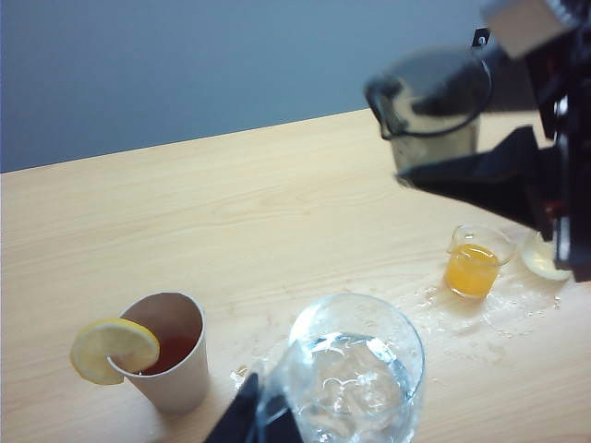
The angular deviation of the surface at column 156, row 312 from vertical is 12 deg.
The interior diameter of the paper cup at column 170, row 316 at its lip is 0.070 m.
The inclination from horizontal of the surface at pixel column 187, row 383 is 82 deg.
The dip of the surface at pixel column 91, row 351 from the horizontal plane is 62 deg.
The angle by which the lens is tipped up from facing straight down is 47 deg.
